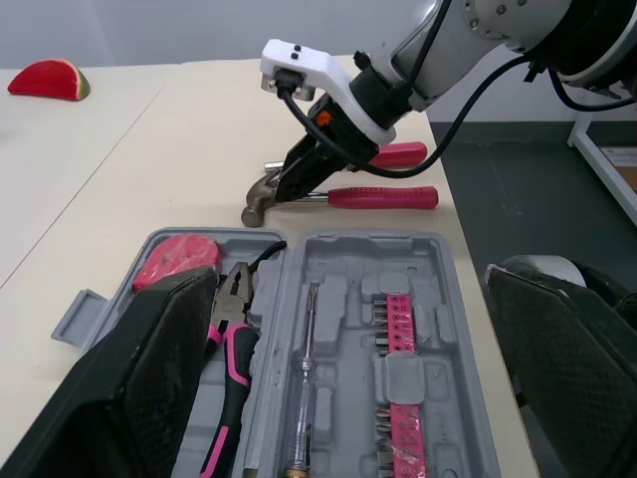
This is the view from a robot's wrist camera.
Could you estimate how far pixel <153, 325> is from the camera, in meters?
0.07
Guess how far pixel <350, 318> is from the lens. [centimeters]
27
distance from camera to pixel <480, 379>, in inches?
10
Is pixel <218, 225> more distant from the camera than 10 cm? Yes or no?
yes
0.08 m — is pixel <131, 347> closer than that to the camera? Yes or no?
yes
